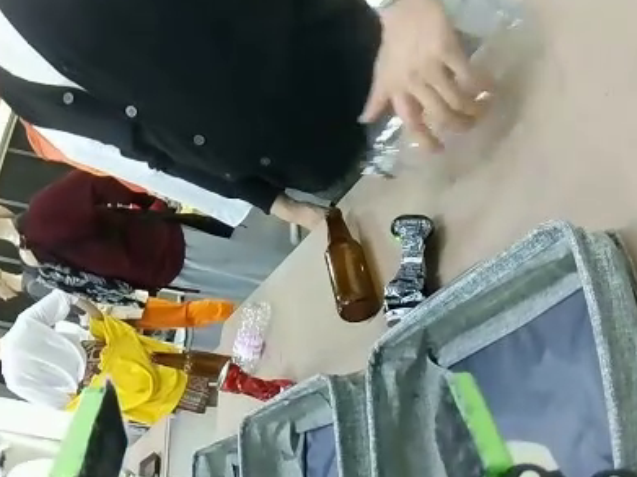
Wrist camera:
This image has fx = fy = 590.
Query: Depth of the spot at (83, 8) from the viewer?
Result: About 27.8 inches
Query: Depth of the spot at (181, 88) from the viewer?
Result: About 31.3 inches
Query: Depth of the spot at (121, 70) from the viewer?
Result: About 29.9 inches
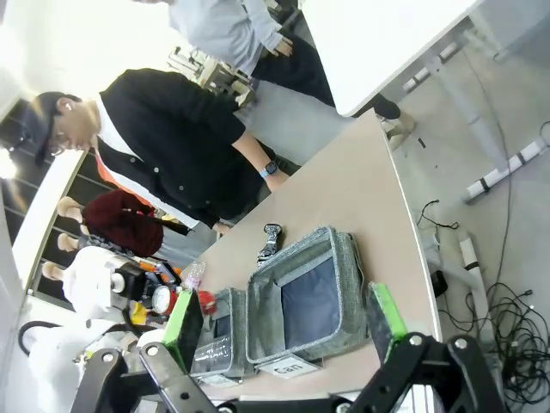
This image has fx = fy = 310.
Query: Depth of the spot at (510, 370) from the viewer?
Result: About 32.2 inches
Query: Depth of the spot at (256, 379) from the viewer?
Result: About 27.5 inches
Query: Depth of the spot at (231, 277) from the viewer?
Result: About 39.8 inches
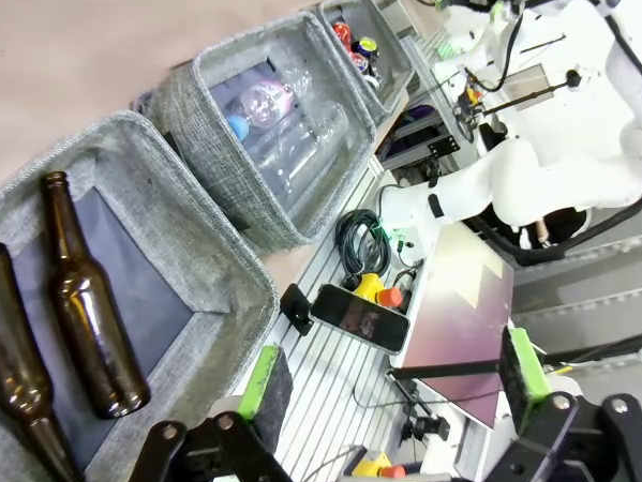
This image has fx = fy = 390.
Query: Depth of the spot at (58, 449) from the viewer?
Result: About 7.9 inches
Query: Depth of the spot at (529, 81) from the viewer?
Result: About 79.7 inches
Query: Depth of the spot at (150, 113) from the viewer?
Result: About 13.9 inches
